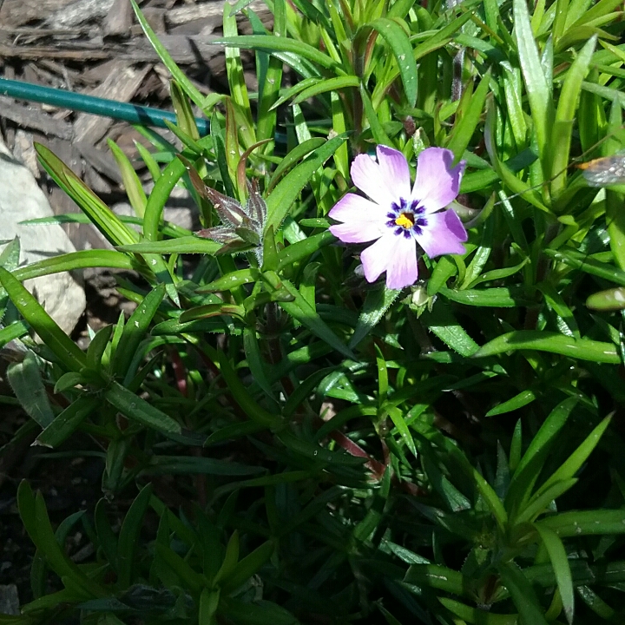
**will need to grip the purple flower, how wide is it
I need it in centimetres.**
Approx. 1.9 cm

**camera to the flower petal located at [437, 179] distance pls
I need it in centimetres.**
Approx. 13.8 cm

